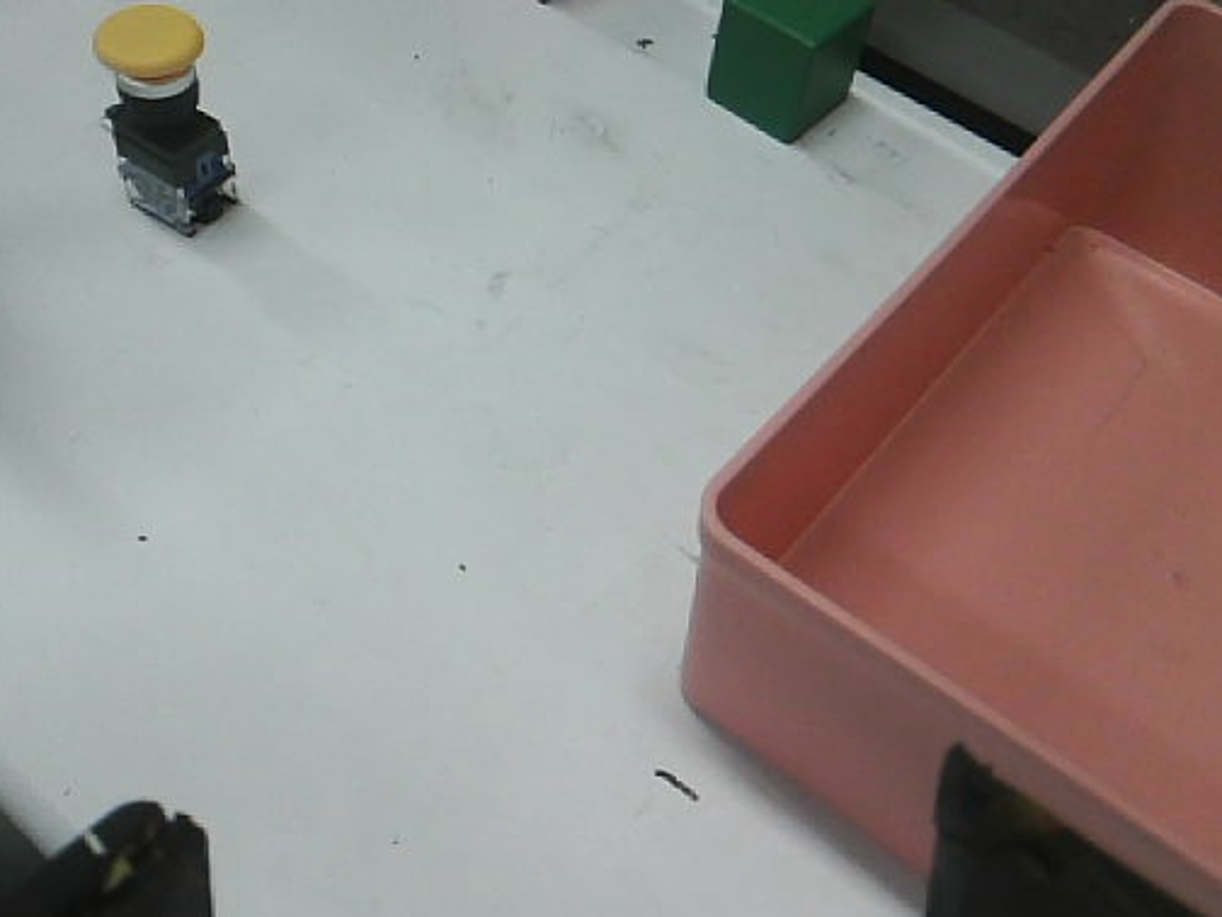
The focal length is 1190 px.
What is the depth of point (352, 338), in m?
0.46
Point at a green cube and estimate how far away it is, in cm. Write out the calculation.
Location: (784, 54)
Edge pixels: (711, 71), (854, 71)
Span in pixels = 854 - 711 = 143 px
Physical span ~ 6.2 cm
Depth = focal length * physical span / span in pixels = 1190 * 6.2 / 143 = 51.6 cm
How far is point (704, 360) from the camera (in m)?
0.46
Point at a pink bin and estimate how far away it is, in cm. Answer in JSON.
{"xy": [1021, 534], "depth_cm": 42.2}
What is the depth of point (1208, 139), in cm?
45.8
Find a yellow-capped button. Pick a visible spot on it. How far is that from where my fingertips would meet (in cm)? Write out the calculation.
Where the fingertips would meet: at (568, 882), depth ~ 11.7 cm
Yellow-capped button: at (149, 42), depth ~ 42.4 cm
Forward = object depth - fingertip depth = 42.4 - 11.7 = 30.7 cm
Right of the fingertips ~ -14.0 cm
Down from the fingertips ~ -21.2 cm
Distance = sqrt(forward**2 + right**2 + down**2) = sqrt(30.7**2 + (-14.0)**2 + (-21.2)**2) = 39.8 cm
